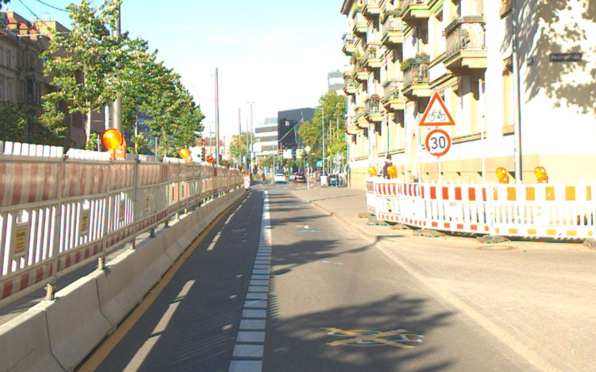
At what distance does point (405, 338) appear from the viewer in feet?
29.5

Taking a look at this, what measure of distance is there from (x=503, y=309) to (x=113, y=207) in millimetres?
4340

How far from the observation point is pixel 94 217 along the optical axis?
28.6 ft

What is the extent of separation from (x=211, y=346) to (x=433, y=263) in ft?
24.9

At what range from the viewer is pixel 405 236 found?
20.0m

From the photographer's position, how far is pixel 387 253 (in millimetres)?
18006

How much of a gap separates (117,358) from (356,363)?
1.98m

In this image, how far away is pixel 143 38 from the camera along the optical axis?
34700 millimetres

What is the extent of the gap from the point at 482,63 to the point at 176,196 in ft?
48.0

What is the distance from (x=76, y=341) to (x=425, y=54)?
3374cm

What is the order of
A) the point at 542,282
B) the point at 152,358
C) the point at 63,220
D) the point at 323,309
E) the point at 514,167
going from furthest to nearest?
the point at 514,167 → the point at 542,282 → the point at 323,309 → the point at 152,358 → the point at 63,220

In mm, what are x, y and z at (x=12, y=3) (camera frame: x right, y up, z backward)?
(-4714, 2873, -15743)

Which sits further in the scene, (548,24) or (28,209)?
(548,24)

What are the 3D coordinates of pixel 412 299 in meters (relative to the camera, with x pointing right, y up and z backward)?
(1.38, -1.30, -11.58)

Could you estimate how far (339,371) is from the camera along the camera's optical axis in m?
7.50

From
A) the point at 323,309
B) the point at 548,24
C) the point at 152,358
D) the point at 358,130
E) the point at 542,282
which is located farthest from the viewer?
the point at 358,130

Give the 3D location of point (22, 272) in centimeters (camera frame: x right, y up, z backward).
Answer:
(-177, -53, -618)

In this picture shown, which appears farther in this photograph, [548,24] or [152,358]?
[548,24]

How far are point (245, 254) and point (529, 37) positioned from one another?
10954mm

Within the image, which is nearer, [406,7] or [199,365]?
[199,365]

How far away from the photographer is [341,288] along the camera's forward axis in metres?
12.6

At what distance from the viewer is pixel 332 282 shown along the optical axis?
13.3 metres

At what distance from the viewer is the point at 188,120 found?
2137 inches
